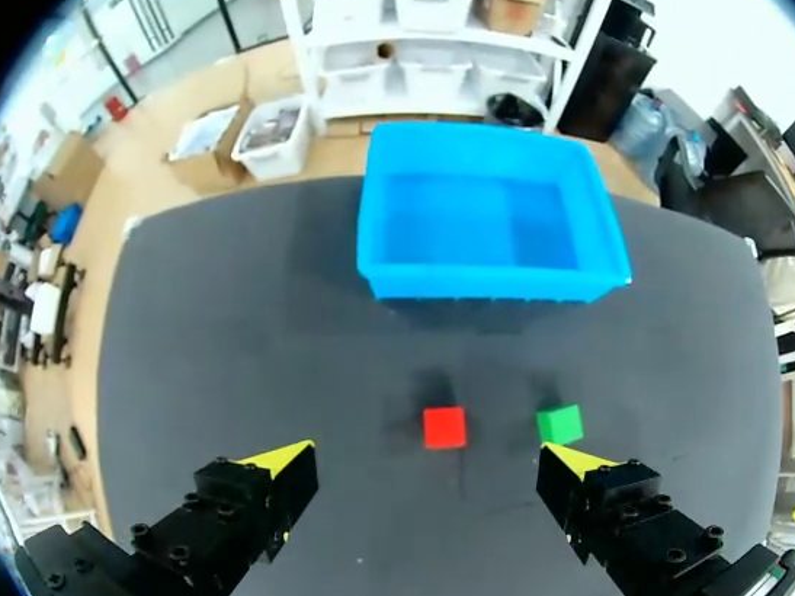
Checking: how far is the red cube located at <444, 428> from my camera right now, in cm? approx. 22.8 cm
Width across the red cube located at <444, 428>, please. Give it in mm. approx. 34 mm
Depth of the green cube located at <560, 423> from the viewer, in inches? approx. 9.2 in
